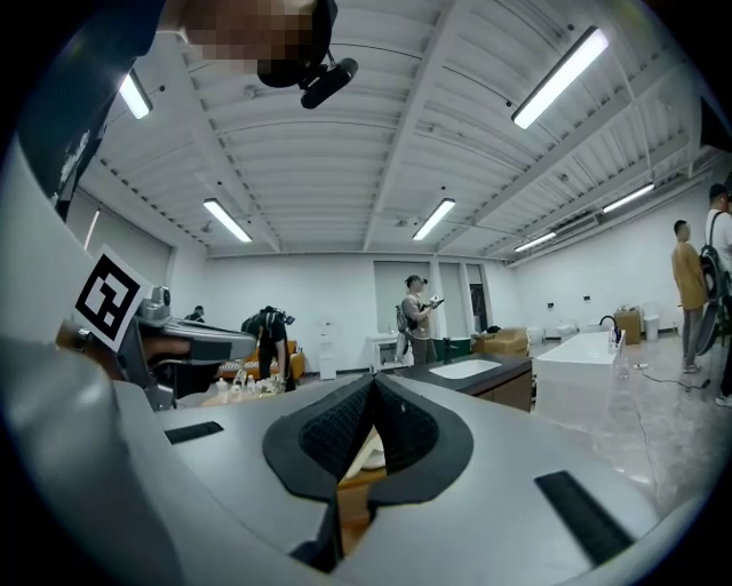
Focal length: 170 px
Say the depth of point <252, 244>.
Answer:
Roughly 3.32 m.
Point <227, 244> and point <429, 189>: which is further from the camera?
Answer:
Point <227, 244>.
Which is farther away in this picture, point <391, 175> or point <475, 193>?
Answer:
Point <475, 193>.
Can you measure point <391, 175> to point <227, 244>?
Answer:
Roughly 3.81 m.
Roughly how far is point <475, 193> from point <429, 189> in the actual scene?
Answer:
Roughly 0.76 m.
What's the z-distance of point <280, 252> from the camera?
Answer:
Roughly 3.37 m.
